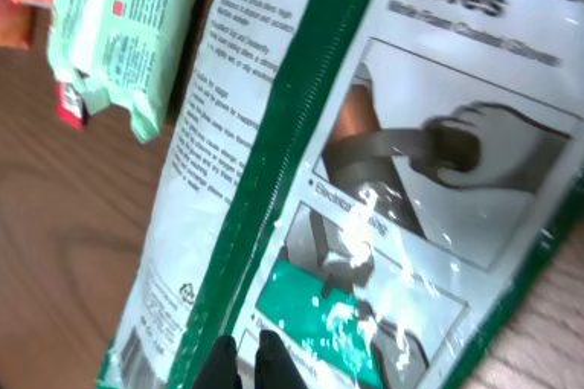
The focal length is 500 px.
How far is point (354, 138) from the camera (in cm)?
13.4
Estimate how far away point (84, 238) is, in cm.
27.3
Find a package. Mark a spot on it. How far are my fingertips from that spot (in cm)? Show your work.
Where the fingertips would meet: pixel (237, 376), depth ≈ 9.5 cm
Package: pixel (444, 61), depth ≈ 12.0 cm
Ahead = object depth - fingertip depth = 12.0 - 9.5 = 2.5 cm
Right of the fingertips ≈ 5.1 cm
Down from the fingertips ≈ -6.7 cm
Total distance = sqrt(ahead^2 + right^2 + down^2) = sqrt(2.5^2 + 5.1^2 + (-6.7)^2) = 8.8 cm
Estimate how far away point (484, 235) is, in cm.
11.9
